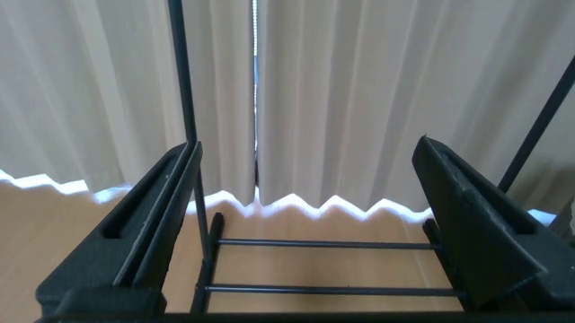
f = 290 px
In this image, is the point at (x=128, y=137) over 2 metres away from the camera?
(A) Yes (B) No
(B) No

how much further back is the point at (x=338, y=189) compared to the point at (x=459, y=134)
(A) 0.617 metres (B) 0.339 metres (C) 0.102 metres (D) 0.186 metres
(D) 0.186 metres

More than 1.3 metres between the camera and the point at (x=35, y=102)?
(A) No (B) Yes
(A) No

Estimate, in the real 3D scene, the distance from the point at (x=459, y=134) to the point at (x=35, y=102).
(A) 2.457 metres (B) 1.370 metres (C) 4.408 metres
(B) 1.370 metres

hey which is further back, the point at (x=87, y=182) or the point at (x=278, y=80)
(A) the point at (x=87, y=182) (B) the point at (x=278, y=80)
(A) the point at (x=87, y=182)

